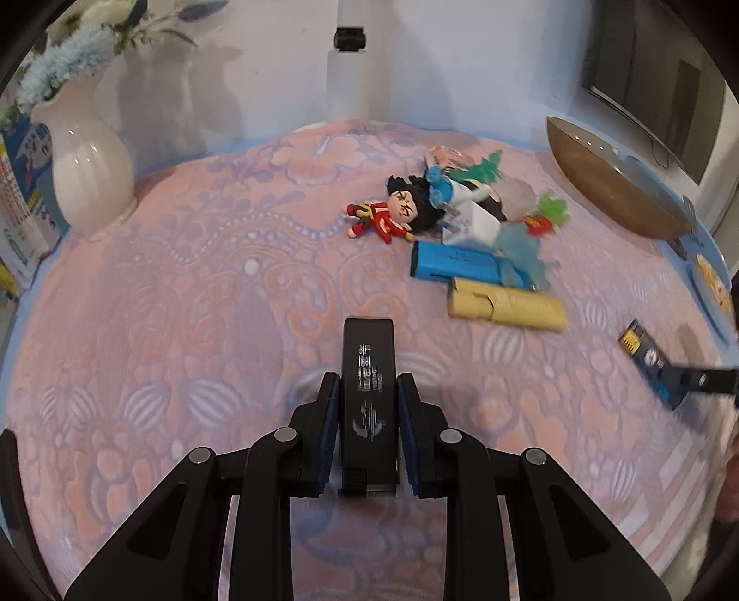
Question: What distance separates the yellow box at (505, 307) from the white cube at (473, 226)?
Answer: approximately 5.2 cm

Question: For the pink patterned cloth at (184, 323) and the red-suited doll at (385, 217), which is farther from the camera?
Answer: the red-suited doll

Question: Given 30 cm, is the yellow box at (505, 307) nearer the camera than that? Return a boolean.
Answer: true

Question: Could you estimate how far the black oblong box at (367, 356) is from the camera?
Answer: approximately 12.1 cm

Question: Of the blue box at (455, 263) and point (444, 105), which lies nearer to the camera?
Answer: the blue box at (455, 263)

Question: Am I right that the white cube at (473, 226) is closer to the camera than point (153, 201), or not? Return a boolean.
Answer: true

